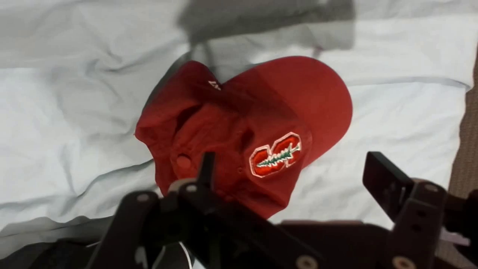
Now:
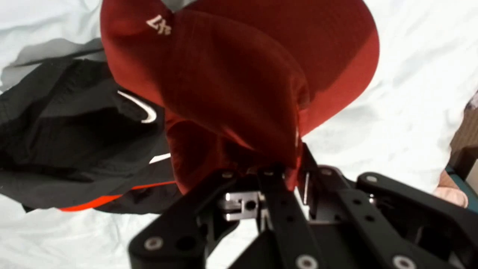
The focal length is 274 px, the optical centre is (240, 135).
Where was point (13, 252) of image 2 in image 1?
out of view
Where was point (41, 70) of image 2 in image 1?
[16, 255]
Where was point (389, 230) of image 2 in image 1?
on the gripper
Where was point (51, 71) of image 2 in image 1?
[25, 257]
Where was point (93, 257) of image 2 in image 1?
out of view
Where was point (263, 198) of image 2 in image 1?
on the gripper
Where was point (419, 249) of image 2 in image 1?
on the gripper
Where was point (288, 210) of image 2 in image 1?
on the gripper
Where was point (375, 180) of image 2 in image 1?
on the gripper
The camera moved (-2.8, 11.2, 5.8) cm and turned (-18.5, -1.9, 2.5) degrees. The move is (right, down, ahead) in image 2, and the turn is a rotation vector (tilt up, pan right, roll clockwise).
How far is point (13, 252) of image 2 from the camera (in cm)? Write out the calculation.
In image 1: out of view, so can't triangulate
Estimated depth ≈ 67.2 cm
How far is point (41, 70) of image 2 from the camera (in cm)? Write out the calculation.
In image 1: (16, 255)
Lens distortion: small
Without the rotation = (16, 255) rotated by (18.5, 1.9, -2.5) degrees = (52, 166)
Parallax in y = 166 - 70 = 96 px
Pixels from centre = 166 - 135 = 31 px
Depth = (focal length * move down - pixels from centre * move ahead) / parallax = (274 * 11.2 - 31 * 5.8) / 96 = (3068.8 - 179.8) / 96 = 2889 / 96 = 30.1 cm
